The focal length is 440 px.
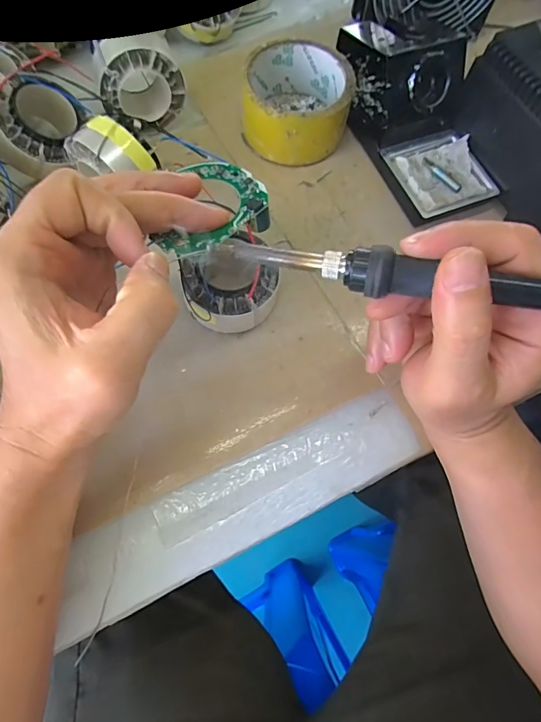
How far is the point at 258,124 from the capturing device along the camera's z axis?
0.336 metres

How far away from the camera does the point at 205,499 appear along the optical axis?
27.0cm

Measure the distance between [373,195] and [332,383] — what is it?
0.162m

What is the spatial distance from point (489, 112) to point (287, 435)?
27.7 centimetres

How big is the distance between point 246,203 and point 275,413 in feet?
0.433

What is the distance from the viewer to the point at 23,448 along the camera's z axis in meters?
0.186

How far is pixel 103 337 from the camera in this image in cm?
16.1

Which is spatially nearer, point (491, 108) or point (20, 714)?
point (20, 714)

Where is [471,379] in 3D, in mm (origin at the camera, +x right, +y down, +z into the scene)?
(85, 8, 185)

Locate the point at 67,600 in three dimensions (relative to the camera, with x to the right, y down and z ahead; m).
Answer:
(-0.114, 0.134, 0.246)

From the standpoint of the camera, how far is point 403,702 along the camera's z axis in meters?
0.389

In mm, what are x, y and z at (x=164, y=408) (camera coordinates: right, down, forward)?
(-69, 31, 285)

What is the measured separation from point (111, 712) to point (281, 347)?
1.119 ft

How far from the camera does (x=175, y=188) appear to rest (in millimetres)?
222

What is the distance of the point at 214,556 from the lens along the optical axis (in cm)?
26.0

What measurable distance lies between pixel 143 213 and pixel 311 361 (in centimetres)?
14.7

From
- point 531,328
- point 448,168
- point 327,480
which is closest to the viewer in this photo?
point 531,328

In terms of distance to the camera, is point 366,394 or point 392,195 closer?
point 366,394

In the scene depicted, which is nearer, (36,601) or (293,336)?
(36,601)

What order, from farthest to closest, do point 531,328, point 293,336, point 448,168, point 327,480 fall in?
point 448,168, point 293,336, point 327,480, point 531,328

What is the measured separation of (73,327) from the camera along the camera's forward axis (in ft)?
0.554

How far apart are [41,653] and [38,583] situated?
4.3 cm

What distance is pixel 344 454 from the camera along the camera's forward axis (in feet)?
0.925
